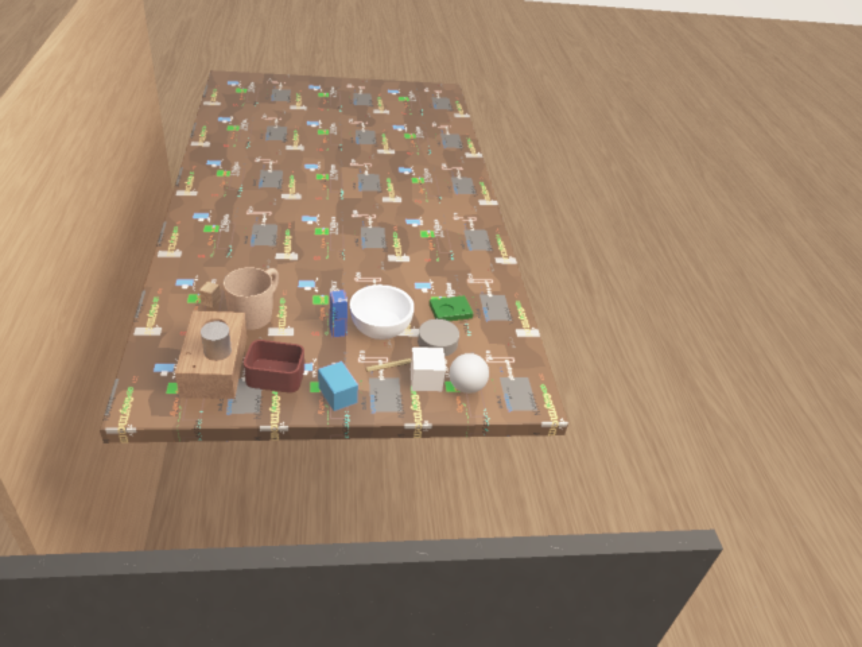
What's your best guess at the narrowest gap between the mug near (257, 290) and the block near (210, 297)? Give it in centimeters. 2.7
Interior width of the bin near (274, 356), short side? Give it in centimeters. 5.3
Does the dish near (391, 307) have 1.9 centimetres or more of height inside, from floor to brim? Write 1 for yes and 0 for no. 1
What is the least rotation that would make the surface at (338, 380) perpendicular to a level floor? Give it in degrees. 90
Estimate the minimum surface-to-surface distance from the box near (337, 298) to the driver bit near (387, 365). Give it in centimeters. 7.7
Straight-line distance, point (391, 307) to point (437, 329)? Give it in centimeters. 9.5
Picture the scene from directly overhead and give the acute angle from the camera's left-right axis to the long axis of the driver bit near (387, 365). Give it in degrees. 22
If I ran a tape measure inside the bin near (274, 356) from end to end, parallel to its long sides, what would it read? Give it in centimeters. 7.1
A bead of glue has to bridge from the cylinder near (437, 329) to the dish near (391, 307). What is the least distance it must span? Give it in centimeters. 1.7
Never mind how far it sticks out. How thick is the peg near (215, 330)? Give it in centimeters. 3.7
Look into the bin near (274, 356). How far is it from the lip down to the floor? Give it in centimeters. 3.6
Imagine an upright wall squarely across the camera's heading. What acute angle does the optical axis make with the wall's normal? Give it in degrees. 41
